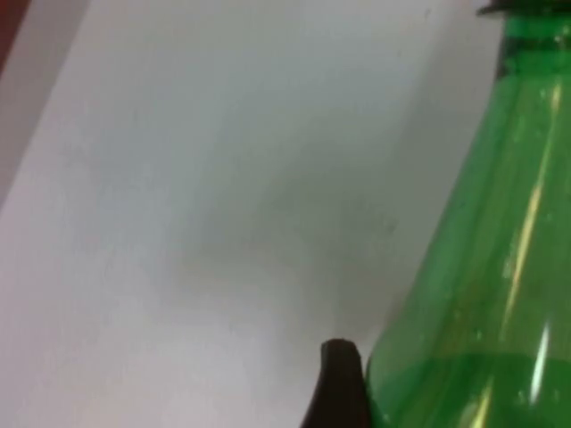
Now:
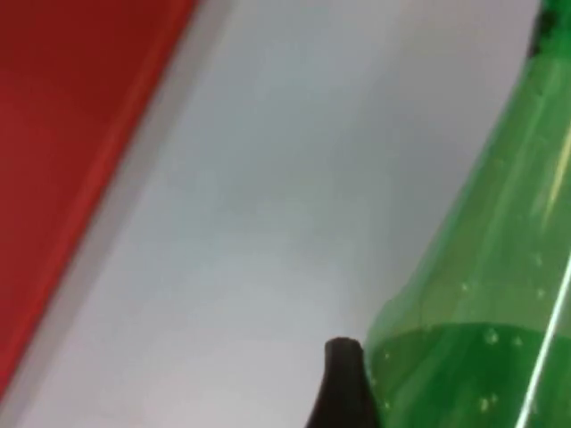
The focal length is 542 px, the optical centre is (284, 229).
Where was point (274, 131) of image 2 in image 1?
[239, 56]
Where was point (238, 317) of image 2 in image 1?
[194, 380]
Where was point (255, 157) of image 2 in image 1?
[208, 106]
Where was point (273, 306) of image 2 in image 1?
[252, 360]
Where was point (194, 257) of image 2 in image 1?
[113, 284]
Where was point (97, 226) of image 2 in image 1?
out of view
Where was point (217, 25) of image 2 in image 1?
out of view
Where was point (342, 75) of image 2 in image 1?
out of view
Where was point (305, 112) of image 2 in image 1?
[297, 18]
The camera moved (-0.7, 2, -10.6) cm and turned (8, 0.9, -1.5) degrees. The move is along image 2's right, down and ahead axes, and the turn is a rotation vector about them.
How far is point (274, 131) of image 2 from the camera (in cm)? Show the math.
In image 1: (239, 56)
Lens distortion: small
With the camera's turn undone = (239, 56) rotated by (-8, -0.9, 1.5) degrees = (235, 135)
Shift in x = 235 − 274 = -39 px
Pixels from centre = 235 − 284 = -49 px
Depth = (focal length × move right − pixels from centre × move ahead) / shift = (542 × (-0.7) − (-49) × (-10.6)) / (-39) = (-379.4 − 519.4) / (-39) = -898.8 / (-39) = 23.0 cm
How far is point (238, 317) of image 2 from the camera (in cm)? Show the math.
In image 1: (194, 380)
Lens distortion: small
With the camera's turn undone = (194, 380) rotated by (-8, -0.9, 1.5) degrees = (175, 463)
Shift in y = 463 − 317 = 146 px
Pixels from centre = 463 − 229 = 234 px
Depth = (focal length × move down − pixels from centre × move ahead) / shift = (542 × 2 − 234 × (-10.6)) / 146 = (1084 − (-2480.4)) / 146 = 3564.4 / 146 = 24.4 cm
